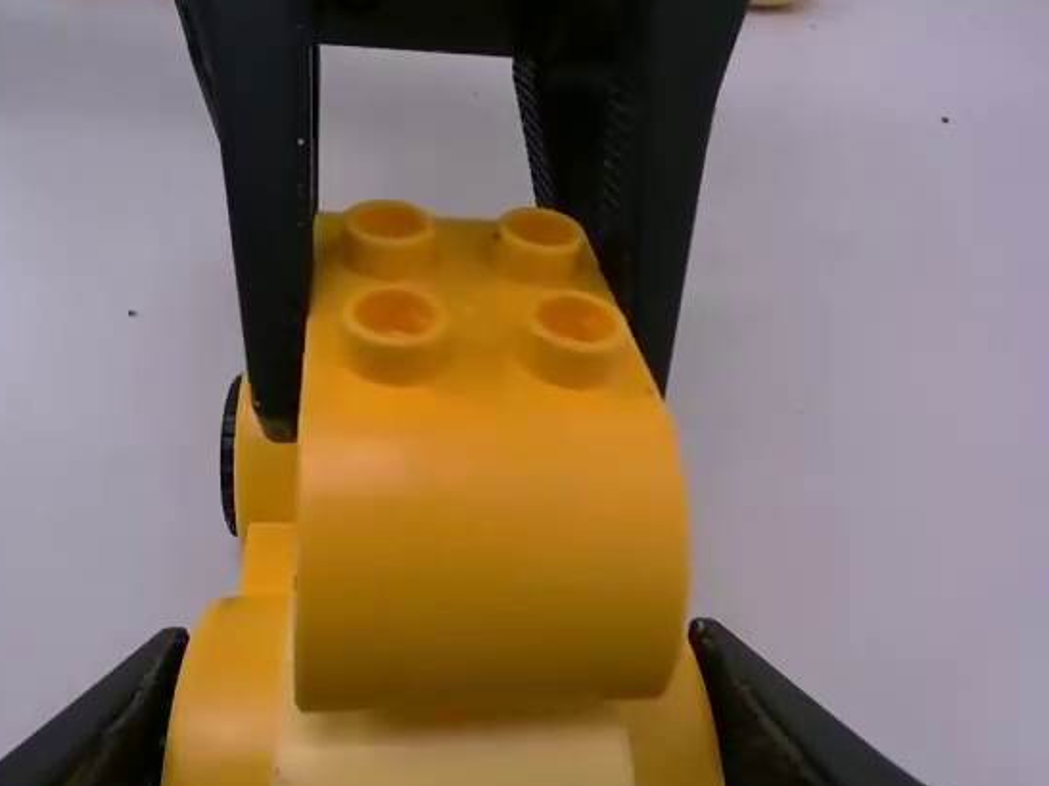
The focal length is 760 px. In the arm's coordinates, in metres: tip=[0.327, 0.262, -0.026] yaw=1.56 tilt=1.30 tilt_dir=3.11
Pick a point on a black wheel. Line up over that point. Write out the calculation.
Black wheel: pixel (229, 457)
Going straight down, the gripper lands at: (443, 667)
Offset right in the picture ≈ -0.031 m
Offset up in the picture ≈ 0.027 m
Picture right, in the arm's axes = (cos(yaw), sin(yaw)) = (cos(1.56), sin(1.56)) = (0.011, 1.000)
Picture up, in the arm's axes = (-sin(yaw), cos(yaw)) = (-1.000, 0.011)
Move = offset right * picture right + offset up * picture up = -0.031 * (0.011, 1.000) + 0.027 * (-1.000, 0.011) = (-0.027, -0.031) m
Goal = tip + move = (0.327, 0.262) + (-0.027, -0.031) = (0.300, 0.231) m
Length of the move = sqrt((-0.027)^2 + (-0.031)^2) = 0.041 m
Already lined up (within 0.02 m)? 0.041 >= 0.02, so no
